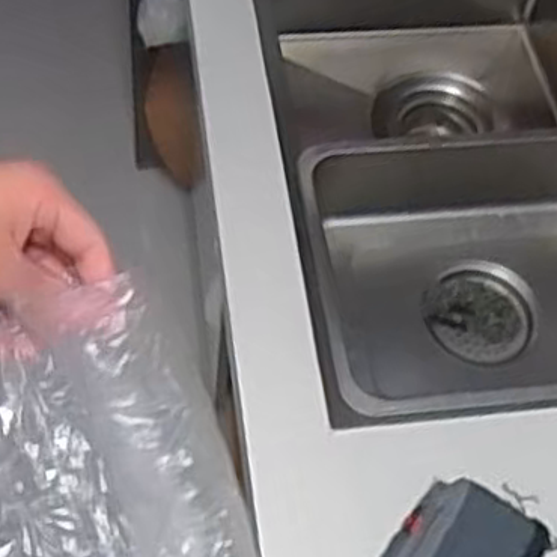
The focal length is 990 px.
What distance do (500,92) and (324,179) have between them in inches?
20.20

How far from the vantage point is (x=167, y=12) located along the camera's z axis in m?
1.42

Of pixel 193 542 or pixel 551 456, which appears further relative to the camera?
pixel 551 456

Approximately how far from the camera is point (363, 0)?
1.39m

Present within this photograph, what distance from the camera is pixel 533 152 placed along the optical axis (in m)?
1.05

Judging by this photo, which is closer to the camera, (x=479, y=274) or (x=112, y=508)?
(x=112, y=508)

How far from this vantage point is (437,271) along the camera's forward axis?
1.13m

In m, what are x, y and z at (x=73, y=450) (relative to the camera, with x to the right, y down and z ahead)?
(-0.089, 0.074, 0.434)

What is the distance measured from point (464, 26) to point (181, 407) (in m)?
1.17

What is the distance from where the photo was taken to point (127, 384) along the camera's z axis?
380 millimetres

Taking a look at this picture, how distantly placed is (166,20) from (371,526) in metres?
0.87

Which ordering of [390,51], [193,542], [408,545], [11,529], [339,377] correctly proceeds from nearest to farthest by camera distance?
[193,542], [11,529], [408,545], [339,377], [390,51]

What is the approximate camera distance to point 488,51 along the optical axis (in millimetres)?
1396

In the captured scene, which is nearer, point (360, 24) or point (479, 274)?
point (479, 274)

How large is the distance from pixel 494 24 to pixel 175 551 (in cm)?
122.2

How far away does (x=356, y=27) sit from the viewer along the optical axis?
1.43 metres

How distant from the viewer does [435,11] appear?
1.44 meters

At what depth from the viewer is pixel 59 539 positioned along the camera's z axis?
421 millimetres

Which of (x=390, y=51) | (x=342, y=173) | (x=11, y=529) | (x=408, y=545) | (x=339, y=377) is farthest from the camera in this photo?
(x=390, y=51)

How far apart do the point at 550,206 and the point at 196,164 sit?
3.231 ft

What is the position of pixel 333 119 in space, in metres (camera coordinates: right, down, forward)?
(0.076, -0.221, 1.360)

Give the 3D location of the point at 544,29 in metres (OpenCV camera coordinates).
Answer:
(0.396, -0.371, 1.450)

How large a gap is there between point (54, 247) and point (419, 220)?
663mm
